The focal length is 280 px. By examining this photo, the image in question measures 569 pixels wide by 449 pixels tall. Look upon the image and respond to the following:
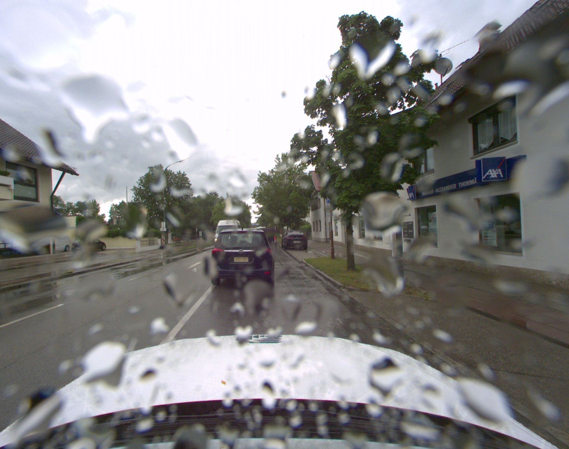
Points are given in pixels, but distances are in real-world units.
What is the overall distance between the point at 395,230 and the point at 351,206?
713cm

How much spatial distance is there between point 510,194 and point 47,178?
78.3ft

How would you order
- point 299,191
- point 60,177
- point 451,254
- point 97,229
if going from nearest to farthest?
1. point 451,254
2. point 60,177
3. point 97,229
4. point 299,191

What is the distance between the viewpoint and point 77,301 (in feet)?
19.7

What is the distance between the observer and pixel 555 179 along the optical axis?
698cm

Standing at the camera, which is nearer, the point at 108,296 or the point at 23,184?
the point at 108,296

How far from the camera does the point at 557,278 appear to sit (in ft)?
22.8

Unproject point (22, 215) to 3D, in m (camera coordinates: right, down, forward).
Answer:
(-15.77, -0.56, 15.17)

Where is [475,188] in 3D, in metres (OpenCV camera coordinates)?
(5.82, -1.09, 9.38)

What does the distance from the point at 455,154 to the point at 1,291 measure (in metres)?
15.4

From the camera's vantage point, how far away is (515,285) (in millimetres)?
7658

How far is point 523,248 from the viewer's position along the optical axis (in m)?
7.86

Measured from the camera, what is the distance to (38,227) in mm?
17068

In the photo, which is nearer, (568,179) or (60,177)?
(568,179)

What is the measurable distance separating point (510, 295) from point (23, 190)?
906 inches

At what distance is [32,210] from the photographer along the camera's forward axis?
15.9 meters

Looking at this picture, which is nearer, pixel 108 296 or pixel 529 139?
pixel 108 296

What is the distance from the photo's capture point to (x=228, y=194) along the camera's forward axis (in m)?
61.4

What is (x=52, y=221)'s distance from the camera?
17.3m

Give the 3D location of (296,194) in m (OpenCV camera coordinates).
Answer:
(1.11, -3.50, 33.53)

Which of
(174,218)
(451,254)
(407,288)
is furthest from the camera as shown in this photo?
(174,218)

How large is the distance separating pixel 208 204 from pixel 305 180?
150 feet

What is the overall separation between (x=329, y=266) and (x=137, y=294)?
694 centimetres
